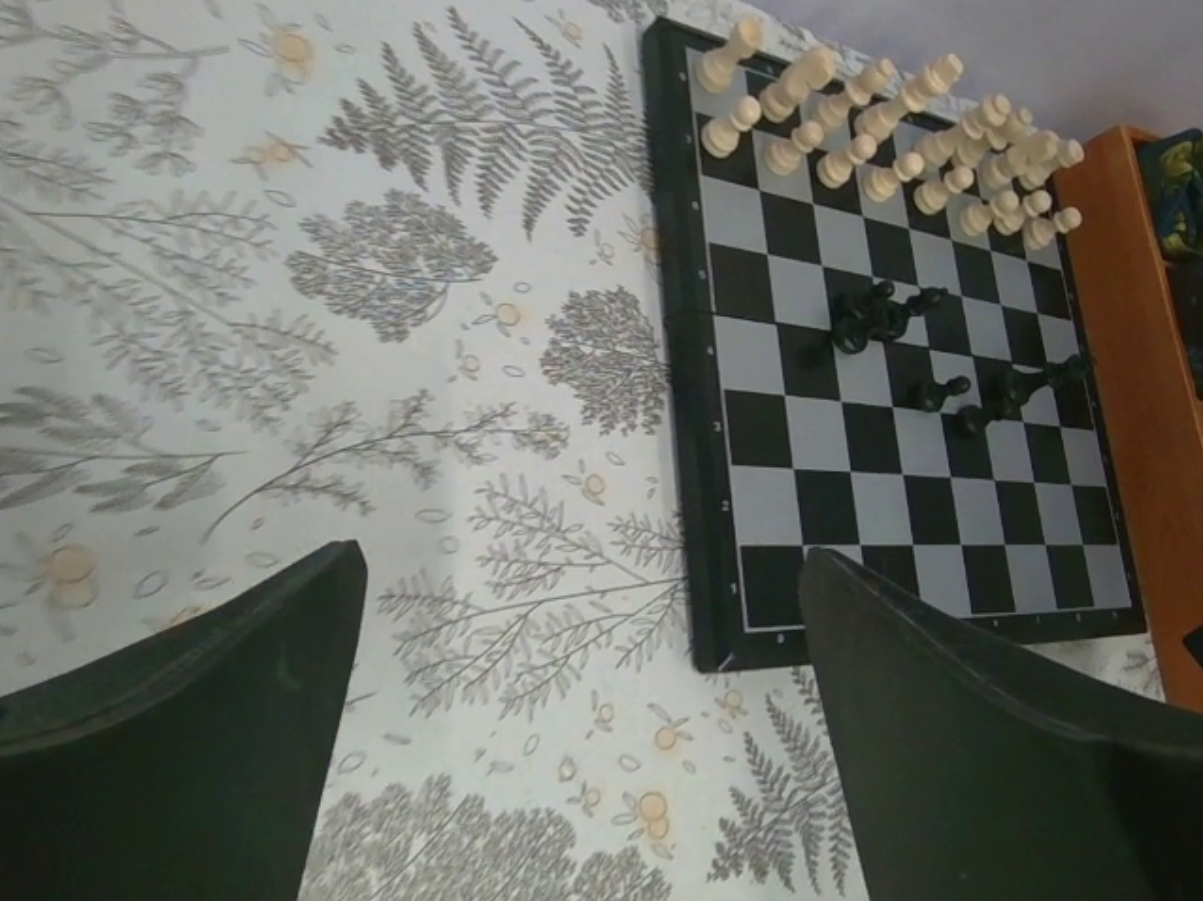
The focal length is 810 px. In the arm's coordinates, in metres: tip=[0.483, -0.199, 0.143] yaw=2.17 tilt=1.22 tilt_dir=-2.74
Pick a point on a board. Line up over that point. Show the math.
Board: at (819, 466)
Going straight down, the gripper lands at: (393, 625)
Gap right in the image ≈ 0.170 m
Gap up in the image ≈ 0.073 m
Image right, in the arm's axes = (cos(yaw), sin(yaw)) = (cos(2.17), sin(2.17)) = (-0.564, 0.826)
Image up, in the arm's axes = (-sin(yaw), cos(yaw)) = (-0.826, -0.564)
Move = gap right × image right + gap up × image up = 0.170 × (-0.564, 0.826) + 0.073 × (-0.826, -0.564) = (-0.156, 0.099) m
New position = tip + move = (0.483, -0.199) + (-0.156, 0.099) = (0.327, -0.100) m
Distance to move = √((-0.156)² + 0.099²) = 0.185 m
Lined up before the move (within 0.02 m)? 0.185 ≥ 0.02, so no
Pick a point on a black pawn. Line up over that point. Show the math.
Black pawn: at (930, 394)
Going straight down, the gripper lands at: (393, 625)
Gap right in the image ≈ 0.237 m
Gap up in the image ≈ 0.116 m
Image right, in the arm's axes = (cos(yaw), sin(yaw)) = (cos(2.17), sin(2.17)) = (-0.564, 0.826)
Image up, in the arm's axes = (-sin(yaw), cos(yaw)) = (-0.826, -0.564)
Move = gap right × image right + gap up × image up = 0.237 × (-0.564, 0.826) + 0.116 × (-0.826, -0.564) = (-0.229, 0.130) m
New position = tip + move = (0.483, -0.199) + (-0.229, 0.130) = (0.254, -0.069) m
Distance to move = √((-0.229)² + 0.130²) = 0.263 m
Lined up before the move (within 0.02 m)? 0.263 ≥ 0.02, so no
